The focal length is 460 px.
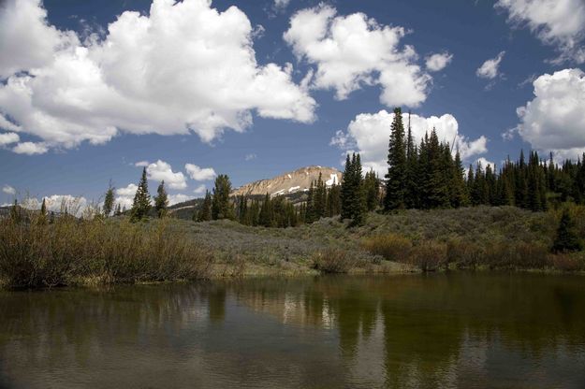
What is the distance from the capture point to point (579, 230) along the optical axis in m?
46.0

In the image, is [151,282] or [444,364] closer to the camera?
[444,364]

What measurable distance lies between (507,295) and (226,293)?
470 inches

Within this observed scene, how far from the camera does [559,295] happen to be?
20.4 metres

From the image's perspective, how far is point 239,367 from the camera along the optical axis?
7.89m

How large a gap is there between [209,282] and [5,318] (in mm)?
11491

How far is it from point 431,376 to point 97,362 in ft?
18.2

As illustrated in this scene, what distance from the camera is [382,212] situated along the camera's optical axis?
65000 mm

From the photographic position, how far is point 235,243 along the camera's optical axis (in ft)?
107

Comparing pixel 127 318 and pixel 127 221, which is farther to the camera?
pixel 127 221

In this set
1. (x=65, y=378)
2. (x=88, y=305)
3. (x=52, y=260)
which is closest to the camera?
(x=65, y=378)

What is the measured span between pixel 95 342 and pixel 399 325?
730cm

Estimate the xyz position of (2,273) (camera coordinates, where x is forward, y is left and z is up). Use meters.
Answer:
(16.33, 10.20, -2.78)

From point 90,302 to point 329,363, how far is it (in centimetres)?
899

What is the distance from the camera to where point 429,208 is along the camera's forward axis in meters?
63.3

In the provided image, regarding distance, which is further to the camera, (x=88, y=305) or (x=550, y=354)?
(x=88, y=305)

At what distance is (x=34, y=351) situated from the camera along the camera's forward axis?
838 centimetres

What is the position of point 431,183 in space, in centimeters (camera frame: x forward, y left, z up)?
(6306, -1894, 146)

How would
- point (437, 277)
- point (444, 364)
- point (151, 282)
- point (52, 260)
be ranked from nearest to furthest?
point (444, 364) < point (52, 260) < point (151, 282) < point (437, 277)

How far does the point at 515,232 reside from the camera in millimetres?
49188

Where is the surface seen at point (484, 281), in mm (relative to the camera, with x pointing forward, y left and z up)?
(27156, -11222, -5118)

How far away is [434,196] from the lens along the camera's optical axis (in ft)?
206

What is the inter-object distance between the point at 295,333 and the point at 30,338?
5562mm
